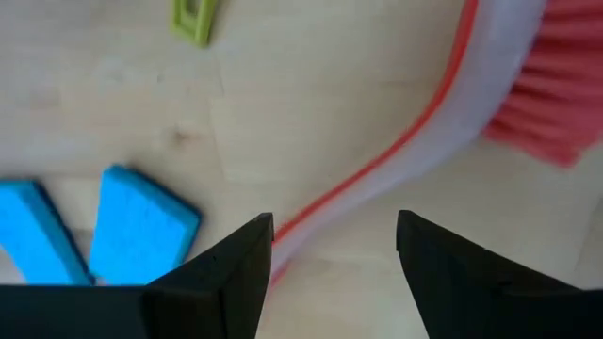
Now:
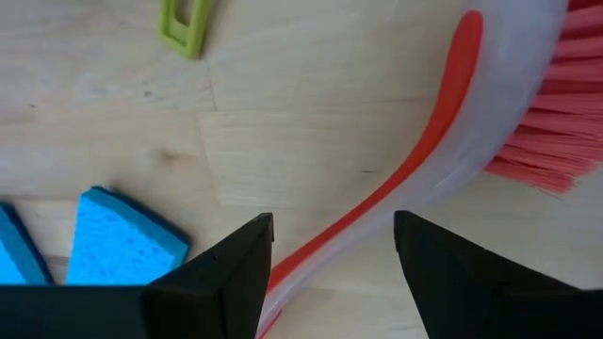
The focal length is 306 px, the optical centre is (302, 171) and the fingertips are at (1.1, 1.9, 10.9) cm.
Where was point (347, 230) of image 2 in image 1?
[340, 202]
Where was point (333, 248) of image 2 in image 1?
[329, 218]
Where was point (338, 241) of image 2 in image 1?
[333, 212]
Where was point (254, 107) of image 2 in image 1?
[258, 91]
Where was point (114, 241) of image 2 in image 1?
[133, 215]
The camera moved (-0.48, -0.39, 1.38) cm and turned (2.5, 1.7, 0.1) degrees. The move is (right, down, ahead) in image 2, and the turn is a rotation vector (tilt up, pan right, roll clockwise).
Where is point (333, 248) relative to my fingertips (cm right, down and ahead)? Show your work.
Match in image 1: (329, 218)
Lens distortion: small
Corrected for the turn = (329, 218) rotated by (-2.5, -1.7, -0.1) degrees = (320, 232)
Shift in y = 232 - 248 = -16 px
Pixels from centre = 232 - 171 = 61 px
Depth = (focal length * move down - pixels from centre * move ahead) / shift = (306 * (-0.39) - 61 * 1.38) / (-16) = (-119.34 - 84.18) / (-16) = -203.52 / (-16) = 12.7 cm
Right of the camera = (x - centre x) * depth / focal length = (333 - 302) * 12.7 / 306 = 1.3 cm
Down from the camera = (y - centre y) * depth / focal length = (248 - 171) * 12.7 / 306 = 3.2 cm
Offset = (right, down, depth) - fingertips = (1.3, 3.2, 12.7) - (1.1, 1.9, 10.9) = (0.2, 1.3, 1.8) cm
Between the fingers? no
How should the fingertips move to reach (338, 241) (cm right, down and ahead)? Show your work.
Match in image 1: (333, 212)
Lens distortion: small
Corrected for the turn = (333, 212) rotated by (-2.5, -1.7, -0.1) degrees = (324, 226)
Shift in y = 226 - 241 = -15 px
Pixels from centre = 226 - 171 = 55 px
Depth = (focal length * move down - pixels from centre * move ahead) / shift = (306 * (-0.39) - 55 * 1.38) / (-15) = (-119.34 - 75.9) / (-15) = -195.24 / (-15) = 13.0 cm
Right of the camera = (x - centre x) * depth / focal length = (338 - 302) * 13.0 / 306 = 1.5 cm
Down from the camera = (y - centre y) * depth / focal length = (241 - 171) * 13.0 / 306 = 3.0 cm
Offset = (right, down, depth) - fingertips = (1.5, 3.0, 13.0) - (1.1, 1.9, 10.9) = (0.4, 1.1, 2.1) cm
Between the fingers? no
